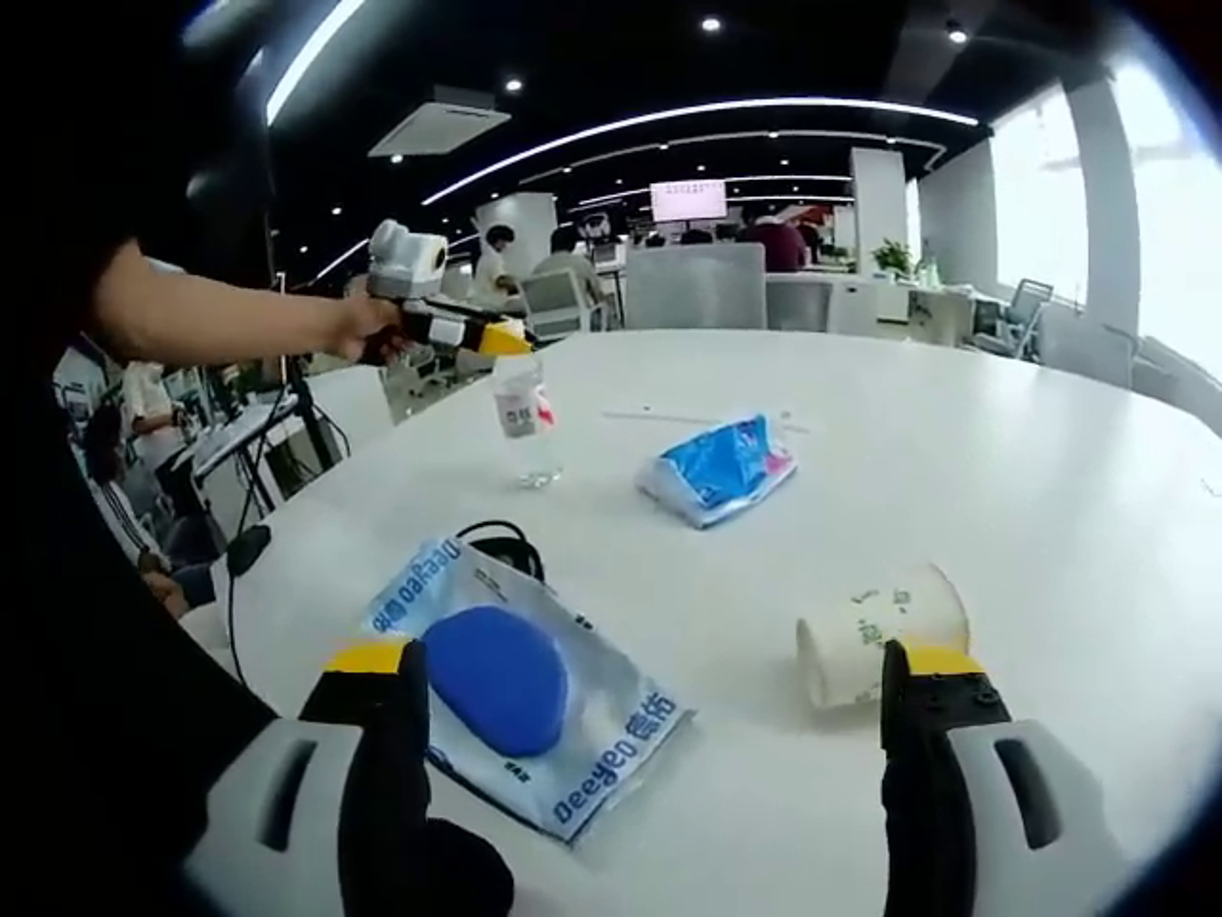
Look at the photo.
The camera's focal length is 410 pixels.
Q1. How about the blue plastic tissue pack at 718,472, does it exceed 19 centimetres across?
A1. No

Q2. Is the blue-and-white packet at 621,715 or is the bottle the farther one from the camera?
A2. The bottle

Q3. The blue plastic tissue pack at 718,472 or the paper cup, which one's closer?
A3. The paper cup

